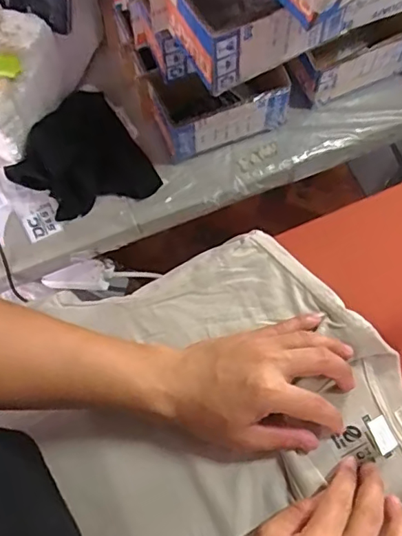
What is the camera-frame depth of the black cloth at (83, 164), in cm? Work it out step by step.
Edges: (72, 92), (147, 198)
Actual size across the line of sight ≈ 15.7 cm
Size in pixels = √((147 − 72)² + (198 − 92)²) = 130 px
Focal length ≈ 510 px
Depth = focal length × actual size ÷ size in pixels = 510 × 15.7 ÷ 130 = 61.6 cm
